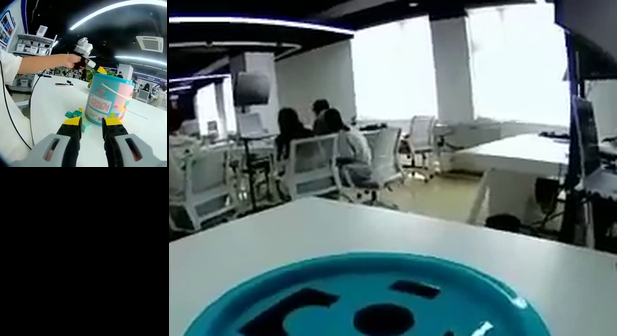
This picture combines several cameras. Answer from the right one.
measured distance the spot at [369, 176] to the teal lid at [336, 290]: 288 cm.
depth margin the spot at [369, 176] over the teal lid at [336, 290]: 288 cm.
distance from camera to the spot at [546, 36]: 407 cm.
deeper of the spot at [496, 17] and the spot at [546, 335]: The spot at [496, 17].
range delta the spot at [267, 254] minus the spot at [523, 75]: -368 cm.
